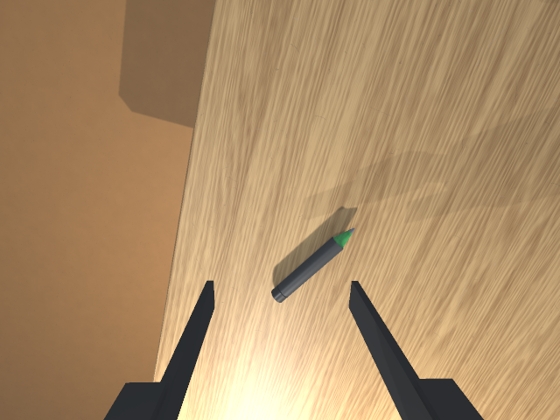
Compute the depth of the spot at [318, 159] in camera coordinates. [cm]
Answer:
25.4 centimetres
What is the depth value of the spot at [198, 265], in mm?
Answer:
287 millimetres
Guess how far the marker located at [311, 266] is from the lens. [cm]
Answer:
26.9 centimetres
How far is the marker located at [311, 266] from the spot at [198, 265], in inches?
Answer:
5.0 inches
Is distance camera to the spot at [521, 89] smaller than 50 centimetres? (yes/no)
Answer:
Yes
